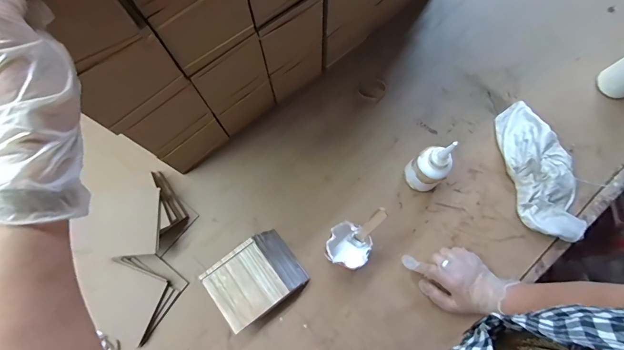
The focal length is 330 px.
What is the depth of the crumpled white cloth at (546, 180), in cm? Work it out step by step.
Edge pixels: (520, 101), (561, 239)
Physical size ≈ 25.8 cm
Size in pixels = √((561 − 520)² + (239 − 101)²) = 144 px
Distance from the camera = focal length × physical size / size in pixels = 330 × 25.8 / 144 = 59.1 cm
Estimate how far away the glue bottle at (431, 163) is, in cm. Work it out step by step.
Edge pixels: (408, 184), (458, 142)
Physical size ≈ 10.7 cm
Size in pixels = √((458 − 408)² + (184 − 142)²) = 65 px
Distance from the camera = focal length × physical size / size in pixels = 330 × 10.7 / 65 = 54.3 cm
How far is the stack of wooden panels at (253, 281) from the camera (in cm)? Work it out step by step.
Edge pixels: (217, 306), (292, 251)
Physical size ≈ 15.5 cm
Size in pixels = √((292 − 217)² + (306 − 251)²) = 93 px
Distance from the camera = focal length × physical size / size in pixels = 330 × 15.5 / 93 = 55.0 cm
